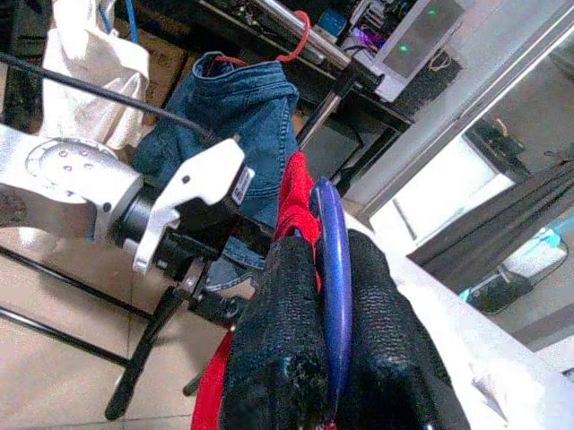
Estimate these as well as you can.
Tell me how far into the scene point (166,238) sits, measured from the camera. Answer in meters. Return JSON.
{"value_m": 0.243}
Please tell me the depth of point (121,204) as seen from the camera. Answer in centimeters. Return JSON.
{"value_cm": 24.1}
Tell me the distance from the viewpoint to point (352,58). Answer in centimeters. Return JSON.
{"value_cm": 56.8}
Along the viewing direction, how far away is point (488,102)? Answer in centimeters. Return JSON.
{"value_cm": 160.1}
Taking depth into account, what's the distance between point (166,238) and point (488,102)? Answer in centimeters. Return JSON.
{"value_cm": 174.9}
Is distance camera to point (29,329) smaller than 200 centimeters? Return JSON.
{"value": true}
